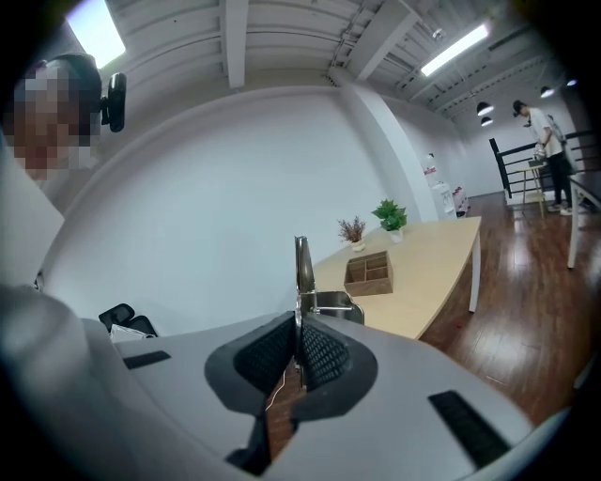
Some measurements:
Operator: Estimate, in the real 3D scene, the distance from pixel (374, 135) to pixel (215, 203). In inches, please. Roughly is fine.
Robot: about 74 inches
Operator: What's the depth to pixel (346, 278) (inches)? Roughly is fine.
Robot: about 24 inches
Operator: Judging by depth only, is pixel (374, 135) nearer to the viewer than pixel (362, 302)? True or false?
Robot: false
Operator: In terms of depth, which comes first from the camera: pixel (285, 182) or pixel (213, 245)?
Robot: pixel (213, 245)
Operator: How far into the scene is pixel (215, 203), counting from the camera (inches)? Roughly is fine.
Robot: about 40 inches
